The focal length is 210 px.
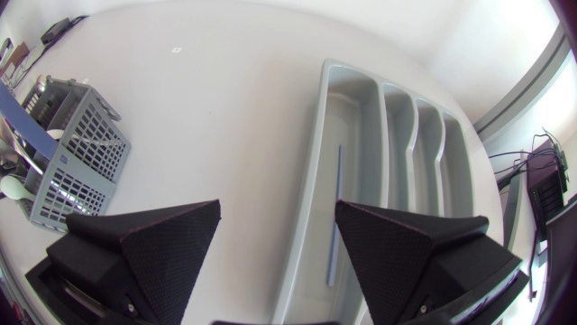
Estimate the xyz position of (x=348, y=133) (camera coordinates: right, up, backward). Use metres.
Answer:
(0.098, 0.027, -0.283)

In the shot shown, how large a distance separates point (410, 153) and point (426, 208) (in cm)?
8.6

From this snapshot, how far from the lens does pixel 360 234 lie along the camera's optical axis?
7.8 cm

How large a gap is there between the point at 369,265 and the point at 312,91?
0.283 metres

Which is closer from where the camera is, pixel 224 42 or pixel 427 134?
pixel 427 134

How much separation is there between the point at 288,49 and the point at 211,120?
0.694 feet

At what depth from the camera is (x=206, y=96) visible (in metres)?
0.283

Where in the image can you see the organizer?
(317, 162)

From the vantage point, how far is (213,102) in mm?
280

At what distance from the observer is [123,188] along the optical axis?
0.204m

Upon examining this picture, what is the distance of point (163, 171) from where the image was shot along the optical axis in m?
0.224

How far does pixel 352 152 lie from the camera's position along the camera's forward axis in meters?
0.269

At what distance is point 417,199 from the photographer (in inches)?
9.62

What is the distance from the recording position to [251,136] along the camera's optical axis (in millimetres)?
262

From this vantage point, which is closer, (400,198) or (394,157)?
(400,198)

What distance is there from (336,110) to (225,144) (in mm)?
169

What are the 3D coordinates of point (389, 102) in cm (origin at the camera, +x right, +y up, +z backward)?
(17.3, 7.9, -28.8)

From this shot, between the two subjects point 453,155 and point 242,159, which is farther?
point 453,155
